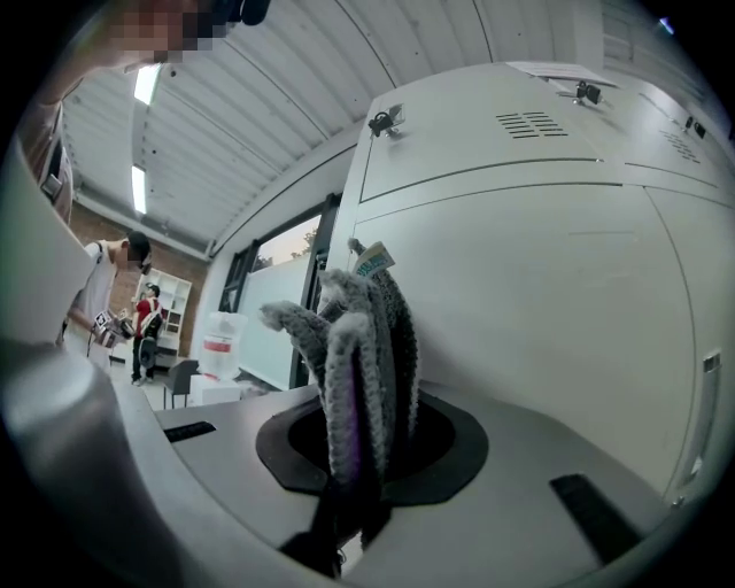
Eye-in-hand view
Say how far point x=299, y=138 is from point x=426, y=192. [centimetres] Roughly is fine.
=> 190 centimetres
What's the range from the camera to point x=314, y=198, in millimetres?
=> 1640 millimetres
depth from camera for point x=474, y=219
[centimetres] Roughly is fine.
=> 11 centimetres
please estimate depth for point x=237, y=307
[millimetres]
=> 2218 millimetres
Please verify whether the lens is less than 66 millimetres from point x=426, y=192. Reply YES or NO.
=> NO
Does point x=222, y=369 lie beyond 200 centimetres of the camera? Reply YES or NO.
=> NO
